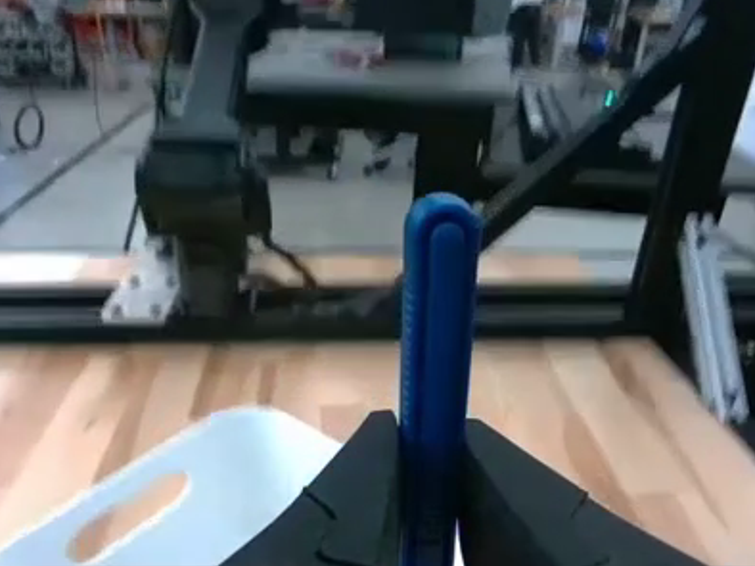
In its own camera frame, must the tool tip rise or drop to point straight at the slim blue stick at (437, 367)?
Up

